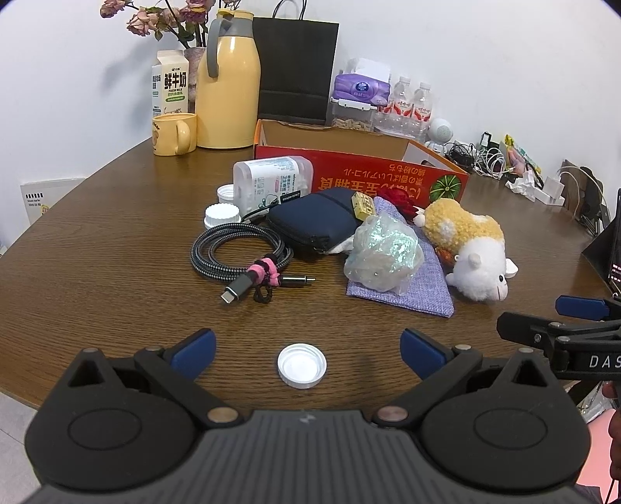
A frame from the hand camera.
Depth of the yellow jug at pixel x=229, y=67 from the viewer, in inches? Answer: 18.3 inches
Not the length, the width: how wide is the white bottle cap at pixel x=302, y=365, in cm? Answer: 3.1 centimeters
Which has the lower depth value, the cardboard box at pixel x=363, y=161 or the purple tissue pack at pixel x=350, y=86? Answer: the cardboard box
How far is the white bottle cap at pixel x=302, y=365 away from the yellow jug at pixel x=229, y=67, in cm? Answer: 55.3 centimeters
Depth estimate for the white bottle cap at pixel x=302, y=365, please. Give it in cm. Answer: 17.4 centimeters
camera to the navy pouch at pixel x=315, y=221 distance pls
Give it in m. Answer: 0.265 meters
